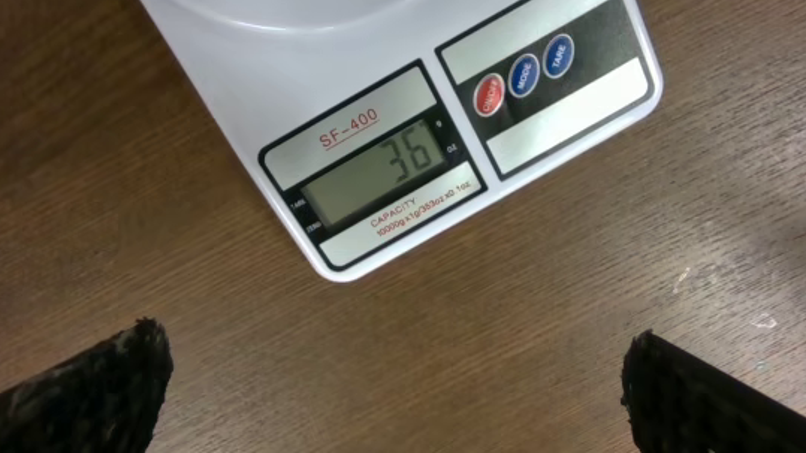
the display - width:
17 mm
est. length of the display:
51 mm
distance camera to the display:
180 mm
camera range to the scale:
172 mm
